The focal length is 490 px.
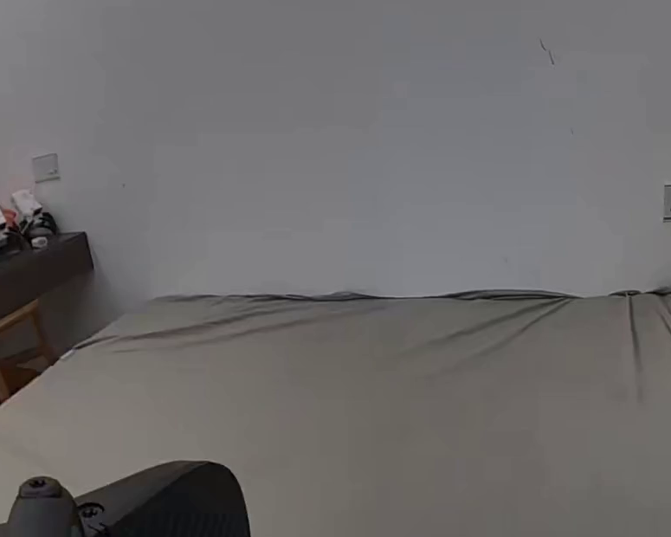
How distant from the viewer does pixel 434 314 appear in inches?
49.25

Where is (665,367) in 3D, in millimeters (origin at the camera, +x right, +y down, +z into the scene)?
(626, 210, 794)

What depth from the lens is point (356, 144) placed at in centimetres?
130.0

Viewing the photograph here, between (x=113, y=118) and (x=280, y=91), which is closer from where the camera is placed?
(x=280, y=91)

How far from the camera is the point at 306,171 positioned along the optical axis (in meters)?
1.375

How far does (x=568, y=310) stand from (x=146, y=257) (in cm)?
137.0

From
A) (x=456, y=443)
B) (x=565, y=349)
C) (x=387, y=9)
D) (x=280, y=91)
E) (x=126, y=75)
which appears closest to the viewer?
(x=456, y=443)

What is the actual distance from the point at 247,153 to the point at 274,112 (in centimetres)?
15.0

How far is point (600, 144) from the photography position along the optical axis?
3.512 ft

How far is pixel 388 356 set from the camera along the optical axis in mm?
1084

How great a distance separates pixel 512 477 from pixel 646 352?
46.1cm

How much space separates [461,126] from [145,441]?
1.014m

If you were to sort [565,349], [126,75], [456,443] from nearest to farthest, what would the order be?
[456,443] → [565,349] → [126,75]

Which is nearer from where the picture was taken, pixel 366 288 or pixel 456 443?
pixel 456 443

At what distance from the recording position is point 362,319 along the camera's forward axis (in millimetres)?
1299

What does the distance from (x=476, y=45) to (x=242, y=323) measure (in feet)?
3.158

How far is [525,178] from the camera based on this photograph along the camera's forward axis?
1170 millimetres

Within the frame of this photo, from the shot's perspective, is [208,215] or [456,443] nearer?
[456,443]

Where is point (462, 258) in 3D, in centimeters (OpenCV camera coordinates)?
(34.2, -2.6, 130.3)

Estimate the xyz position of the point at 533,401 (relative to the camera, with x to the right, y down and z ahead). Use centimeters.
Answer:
(34.6, 24.8, 82.1)

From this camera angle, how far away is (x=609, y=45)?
98.0cm

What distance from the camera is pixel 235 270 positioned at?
5.157ft

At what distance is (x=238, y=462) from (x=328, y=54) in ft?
3.250
